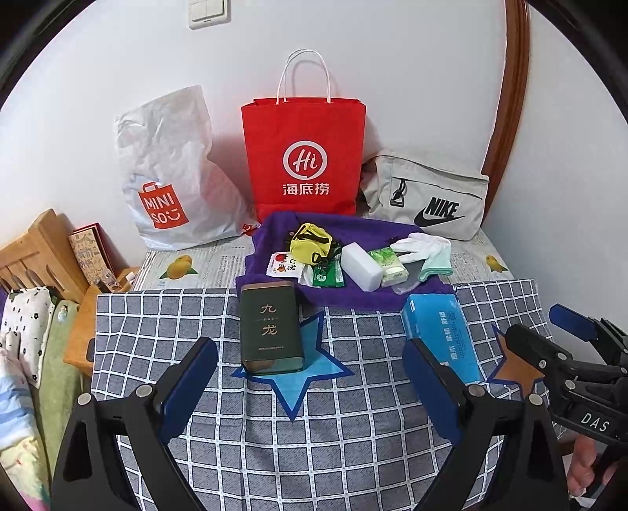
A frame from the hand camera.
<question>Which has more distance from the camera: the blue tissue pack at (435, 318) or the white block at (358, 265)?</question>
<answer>the white block</answer>
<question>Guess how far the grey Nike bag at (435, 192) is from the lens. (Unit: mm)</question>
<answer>471 mm</answer>
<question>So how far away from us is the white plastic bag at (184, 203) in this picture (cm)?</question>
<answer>37.4 cm</answer>
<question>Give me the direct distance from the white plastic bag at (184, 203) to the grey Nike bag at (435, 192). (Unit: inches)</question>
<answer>20.4 in</answer>
